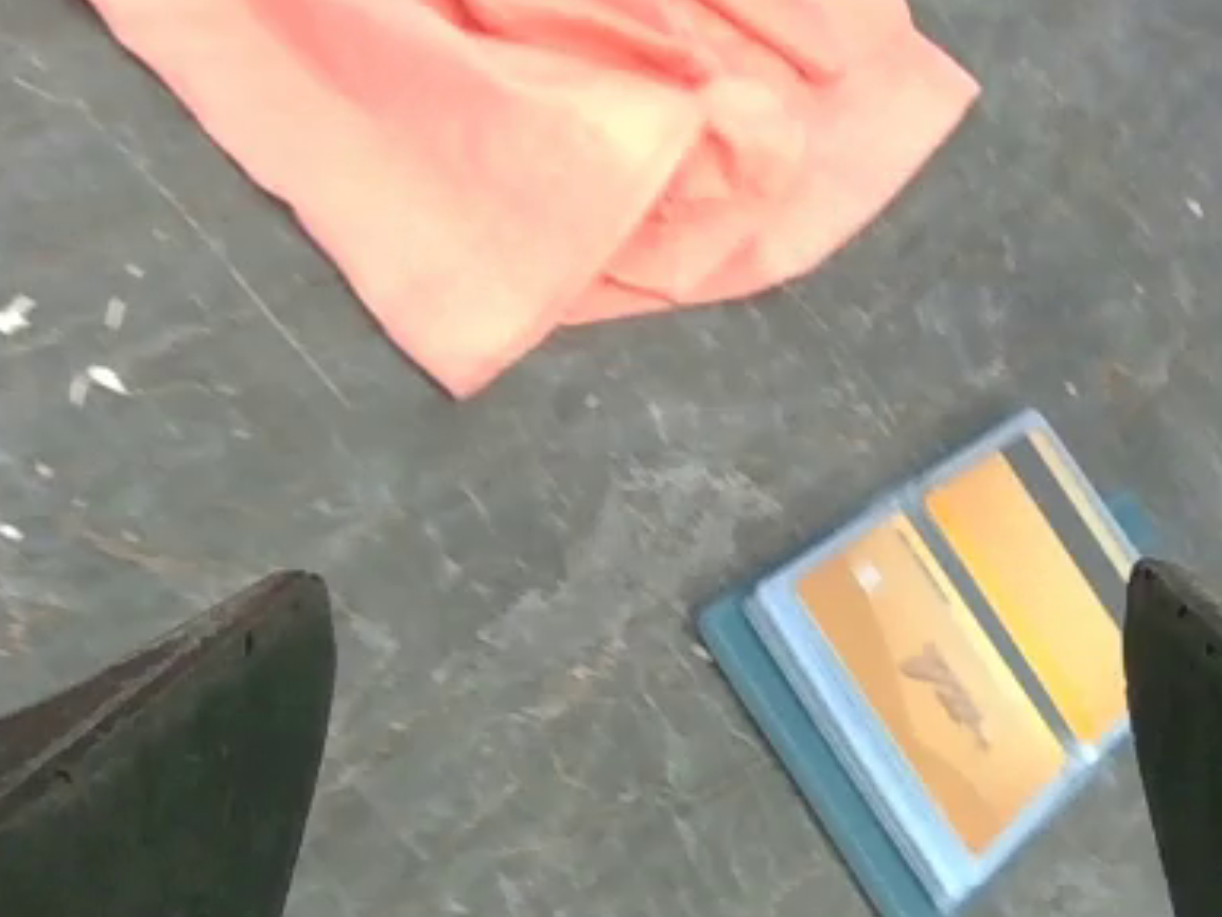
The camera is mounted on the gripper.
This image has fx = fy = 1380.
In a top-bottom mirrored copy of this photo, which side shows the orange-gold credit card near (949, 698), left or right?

Right.

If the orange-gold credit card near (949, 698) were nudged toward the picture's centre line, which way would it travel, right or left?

Left.

